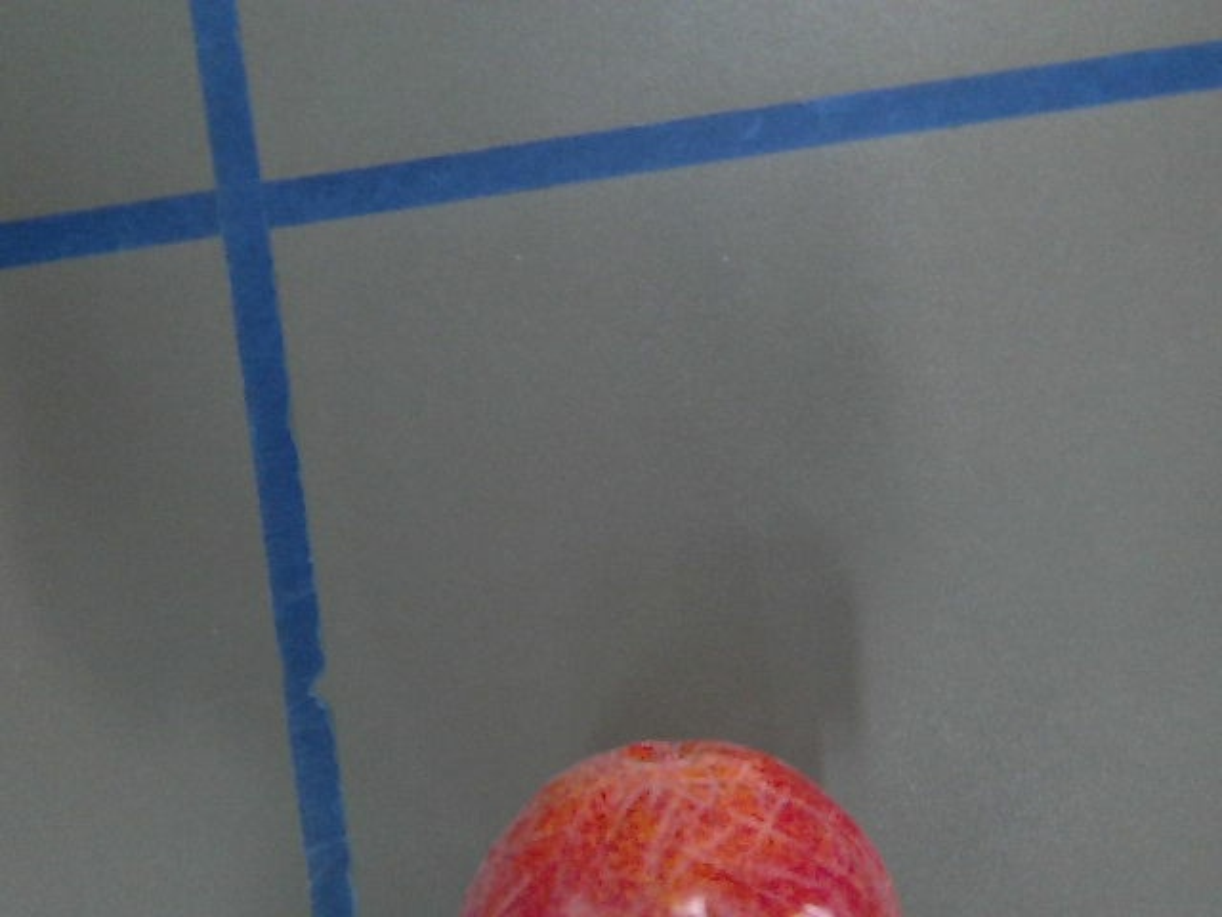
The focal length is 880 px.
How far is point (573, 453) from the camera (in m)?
0.187
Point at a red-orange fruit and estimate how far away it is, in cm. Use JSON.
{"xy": [678, 831], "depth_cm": 13.8}
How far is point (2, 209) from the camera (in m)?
0.191
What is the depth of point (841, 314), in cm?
18.5
